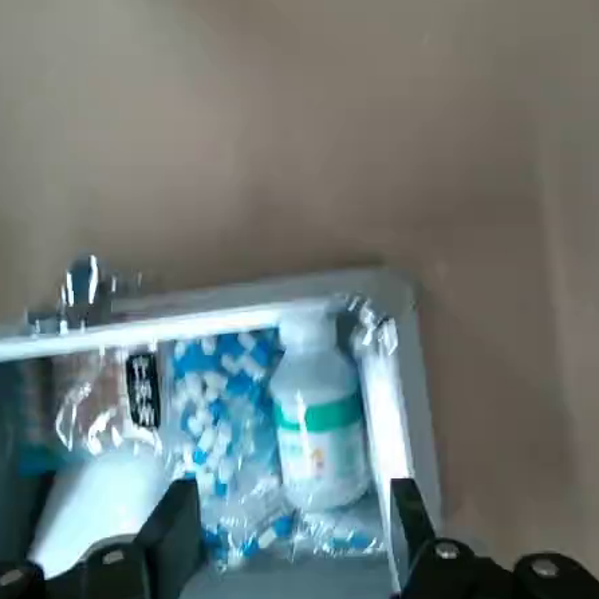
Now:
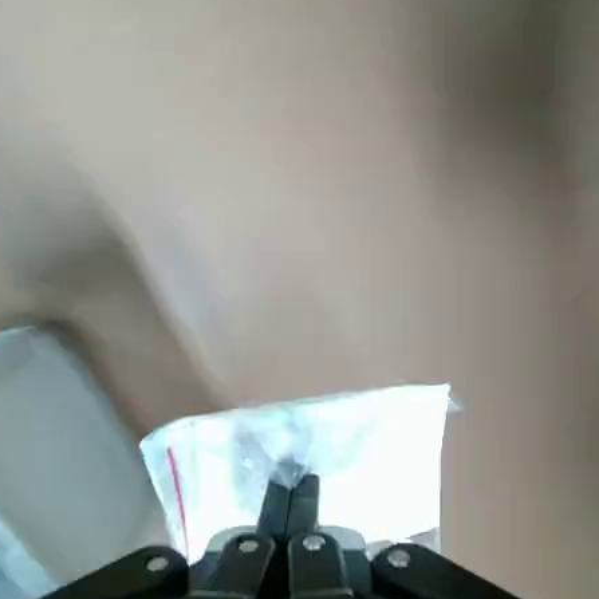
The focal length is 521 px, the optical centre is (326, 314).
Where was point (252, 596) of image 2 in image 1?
on the gripper
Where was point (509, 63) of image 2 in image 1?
out of view
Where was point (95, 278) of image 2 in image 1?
[489, 234]
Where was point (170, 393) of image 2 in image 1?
[516, 403]
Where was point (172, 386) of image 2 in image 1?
[522, 394]
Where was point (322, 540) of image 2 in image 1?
on the gripper
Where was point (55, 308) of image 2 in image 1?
[418, 263]
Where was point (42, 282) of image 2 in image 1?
[418, 227]
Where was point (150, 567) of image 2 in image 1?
on the gripper
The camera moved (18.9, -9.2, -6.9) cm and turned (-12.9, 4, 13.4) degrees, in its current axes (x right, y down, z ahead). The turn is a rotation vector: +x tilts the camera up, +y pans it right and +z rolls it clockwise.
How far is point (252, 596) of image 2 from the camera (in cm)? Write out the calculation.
Match in image 1: it moves with the camera, so can't triangulate
Depth ≈ 9.1 cm
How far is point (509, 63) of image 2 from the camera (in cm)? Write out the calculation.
Match in image 1: out of view, so can't triangulate
Depth ≈ 25.1 cm
